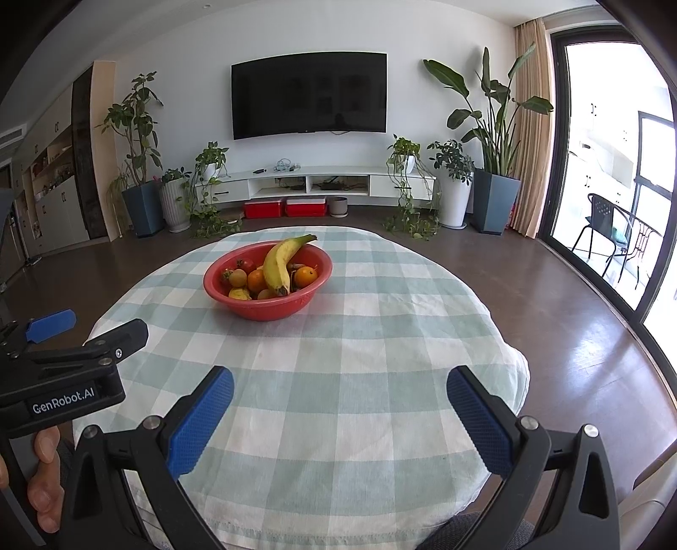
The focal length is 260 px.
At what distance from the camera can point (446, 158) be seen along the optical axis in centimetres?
177.4

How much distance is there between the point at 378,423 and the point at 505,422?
0.616ft

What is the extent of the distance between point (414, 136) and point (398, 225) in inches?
33.30

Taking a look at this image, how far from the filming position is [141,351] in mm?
292

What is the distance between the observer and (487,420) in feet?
0.235

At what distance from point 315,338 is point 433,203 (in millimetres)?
2035

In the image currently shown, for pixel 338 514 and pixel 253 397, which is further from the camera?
pixel 253 397

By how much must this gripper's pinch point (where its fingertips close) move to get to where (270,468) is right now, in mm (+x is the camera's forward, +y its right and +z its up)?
(59, -63, -119)

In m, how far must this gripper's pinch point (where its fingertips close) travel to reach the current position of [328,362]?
0.176

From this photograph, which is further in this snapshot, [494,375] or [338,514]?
[494,375]

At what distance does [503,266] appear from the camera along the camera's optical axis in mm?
1541

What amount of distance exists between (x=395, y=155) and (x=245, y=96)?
141.2 centimetres

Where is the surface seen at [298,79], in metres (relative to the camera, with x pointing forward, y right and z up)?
(1.610, -0.340, 1.798)

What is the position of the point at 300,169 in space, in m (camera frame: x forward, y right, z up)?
(2.021, -0.331, 1.066)

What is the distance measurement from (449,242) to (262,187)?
1686mm

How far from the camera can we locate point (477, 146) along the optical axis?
1875 mm

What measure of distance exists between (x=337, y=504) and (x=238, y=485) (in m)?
0.087

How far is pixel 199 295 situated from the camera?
40.8cm

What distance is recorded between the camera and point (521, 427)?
6.1 centimetres

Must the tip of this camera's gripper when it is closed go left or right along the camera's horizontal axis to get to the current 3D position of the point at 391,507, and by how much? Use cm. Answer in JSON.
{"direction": "right", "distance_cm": 4.2}

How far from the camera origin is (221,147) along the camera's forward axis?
6.362 ft

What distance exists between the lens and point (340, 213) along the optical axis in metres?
2.161

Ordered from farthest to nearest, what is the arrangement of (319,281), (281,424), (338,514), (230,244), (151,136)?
(151,136)
(230,244)
(319,281)
(281,424)
(338,514)

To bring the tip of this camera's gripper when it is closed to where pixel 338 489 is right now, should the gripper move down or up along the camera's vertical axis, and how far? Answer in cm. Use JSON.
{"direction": "down", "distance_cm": 12.8}

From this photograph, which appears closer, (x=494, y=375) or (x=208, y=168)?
(x=494, y=375)

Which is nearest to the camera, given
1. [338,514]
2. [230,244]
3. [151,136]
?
[338,514]

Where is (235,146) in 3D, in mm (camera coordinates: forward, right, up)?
(1965, -949, 1354)
